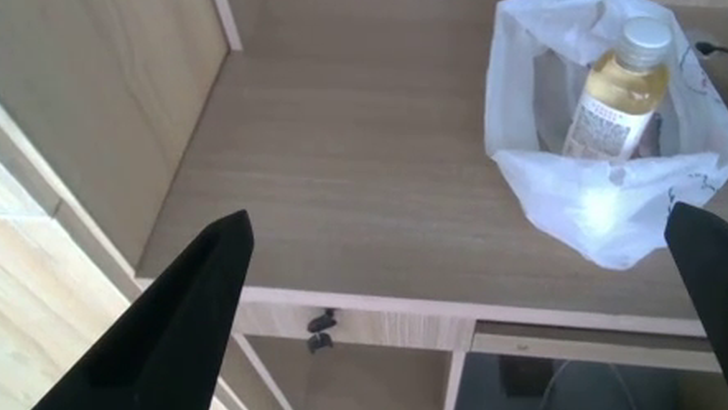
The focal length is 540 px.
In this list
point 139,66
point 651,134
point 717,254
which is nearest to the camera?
point 717,254

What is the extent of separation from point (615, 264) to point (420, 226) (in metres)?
0.18

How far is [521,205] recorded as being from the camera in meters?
0.55

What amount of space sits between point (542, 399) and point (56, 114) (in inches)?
40.40

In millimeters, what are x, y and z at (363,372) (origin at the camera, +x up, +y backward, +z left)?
(-331, -1062, 3)

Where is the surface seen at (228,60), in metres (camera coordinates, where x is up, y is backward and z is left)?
(0.176, -0.706, 0.166)

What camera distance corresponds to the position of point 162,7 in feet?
1.83

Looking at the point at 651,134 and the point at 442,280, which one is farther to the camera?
the point at 651,134

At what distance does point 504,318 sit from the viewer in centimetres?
48.9

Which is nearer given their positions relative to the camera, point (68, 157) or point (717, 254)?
point (717, 254)

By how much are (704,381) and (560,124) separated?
74.3cm

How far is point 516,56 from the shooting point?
1.910 ft

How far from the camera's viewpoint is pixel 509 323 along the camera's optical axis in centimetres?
57.5

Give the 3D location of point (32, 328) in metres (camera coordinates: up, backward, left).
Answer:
(-0.135, -0.611, 0.358)

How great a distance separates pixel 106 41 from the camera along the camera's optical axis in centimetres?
47.2

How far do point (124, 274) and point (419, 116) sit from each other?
0.35 metres

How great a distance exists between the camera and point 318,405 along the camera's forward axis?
3.376 feet

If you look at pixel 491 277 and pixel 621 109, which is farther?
pixel 491 277

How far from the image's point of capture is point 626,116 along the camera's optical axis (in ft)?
1.47

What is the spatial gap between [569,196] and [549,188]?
0.02 metres

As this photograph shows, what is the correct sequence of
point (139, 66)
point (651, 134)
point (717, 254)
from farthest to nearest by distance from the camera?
point (651, 134)
point (139, 66)
point (717, 254)

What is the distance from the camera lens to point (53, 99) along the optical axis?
41.3 cm

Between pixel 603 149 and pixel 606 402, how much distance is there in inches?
32.33
